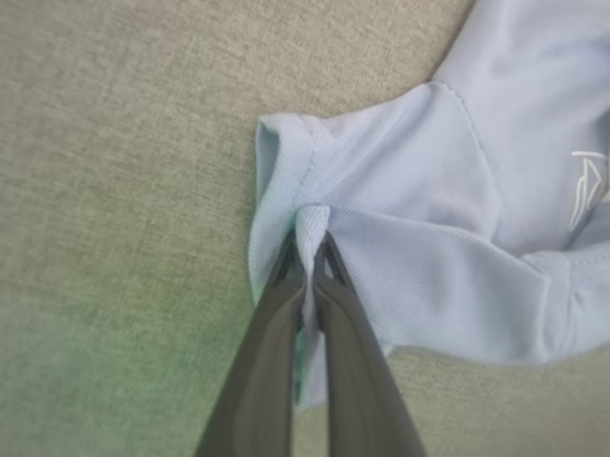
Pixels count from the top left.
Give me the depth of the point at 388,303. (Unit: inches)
4.1
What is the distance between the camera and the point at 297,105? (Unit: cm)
9.8
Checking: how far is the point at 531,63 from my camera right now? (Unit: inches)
4.6
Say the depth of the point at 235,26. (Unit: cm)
9.0
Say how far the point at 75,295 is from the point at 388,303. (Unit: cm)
9.6
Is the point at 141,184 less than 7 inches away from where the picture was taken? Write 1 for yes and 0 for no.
1
